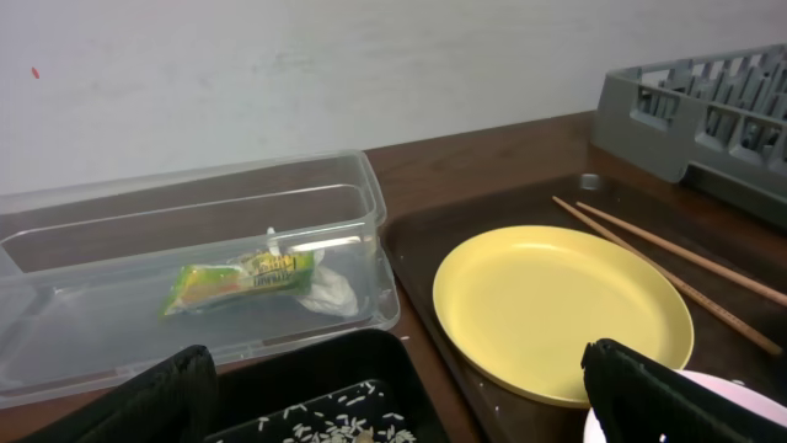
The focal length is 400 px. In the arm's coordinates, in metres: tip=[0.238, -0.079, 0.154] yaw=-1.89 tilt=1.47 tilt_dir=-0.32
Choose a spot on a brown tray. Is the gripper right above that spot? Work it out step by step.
Brown tray: at (422, 235)
Going straight down, the gripper lands: below the image
Offset right in the image: about 0.024 m
Offset up in the image: about 0.282 m
Image right, in the arm's axes = (cos(yaw), sin(yaw)) = (cos(-1.89), sin(-1.89)) = (-0.314, -0.949)
Image up, in the arm's axes = (-sin(yaw), cos(yaw)) = (0.949, -0.314)
Move = offset right * image right + offset up * image up = 0.024 * (-0.314, -0.949) + 0.282 * (0.949, -0.314) = (0.260, -0.111) m
Goal = tip + move = (0.238, -0.079) + (0.260, -0.111) = (0.498, -0.190) m
Length of the move = sqrt(0.260^2 + (-0.111)^2) = 0.283 m
Lined up (within 0.02 m)? 0.283 >= 0.02, so no
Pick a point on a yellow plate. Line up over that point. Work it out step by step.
Yellow plate: at (545, 289)
Going straight down, the gripper lands: below the image
Offset right in the image: about 0.123 m
Offset up in the image: about 0.193 m
Image right, in the arm's axes = (cos(yaw), sin(yaw)) = (cos(-1.89), sin(-1.89)) = (-0.314, -0.949)
Image up, in the arm's axes = (-sin(yaw), cos(yaw)) = (0.949, -0.314)
Move = offset right * image right + offset up * image up = 0.123 * (-0.314, -0.949) + 0.193 * (0.949, -0.314) = (0.145, -0.177) m
Goal = tip + move = (0.238, -0.079) + (0.145, -0.177) = (0.383, -0.256) m
Length of the move = sqrt(0.145^2 + (-0.177)^2) = 0.229 m
Lined up to begin with (within 0.02 m)? 0.229 >= 0.02, so no
